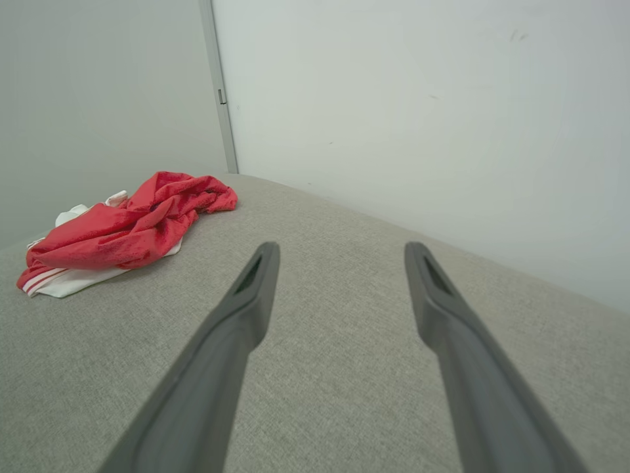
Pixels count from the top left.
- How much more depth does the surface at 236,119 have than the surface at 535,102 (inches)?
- About 17.6 inches further away.
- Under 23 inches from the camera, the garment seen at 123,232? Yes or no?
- yes
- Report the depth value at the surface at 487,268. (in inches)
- About 14.9 inches from the camera.
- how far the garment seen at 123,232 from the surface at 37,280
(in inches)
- Roughly 4.0 inches in a straight line.
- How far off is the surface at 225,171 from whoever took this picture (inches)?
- Looks like 36.5 inches.
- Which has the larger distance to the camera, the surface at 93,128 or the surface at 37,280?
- The surface at 93,128, it's more distant.
